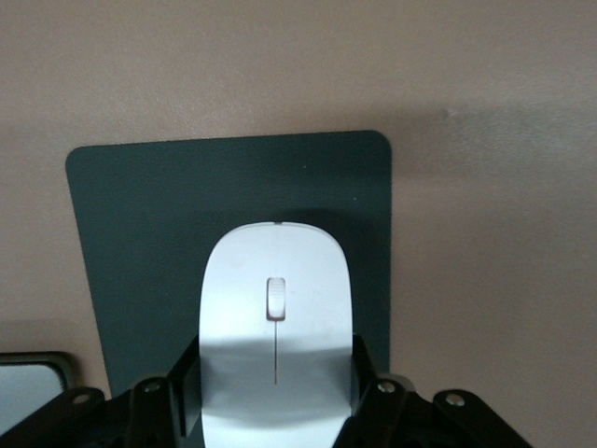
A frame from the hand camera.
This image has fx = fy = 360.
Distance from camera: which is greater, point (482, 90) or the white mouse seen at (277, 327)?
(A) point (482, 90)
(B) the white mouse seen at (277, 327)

A

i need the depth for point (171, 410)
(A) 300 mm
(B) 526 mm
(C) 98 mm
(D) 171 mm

C

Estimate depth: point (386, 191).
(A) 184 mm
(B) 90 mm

A

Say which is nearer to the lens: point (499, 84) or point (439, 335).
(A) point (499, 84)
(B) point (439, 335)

A

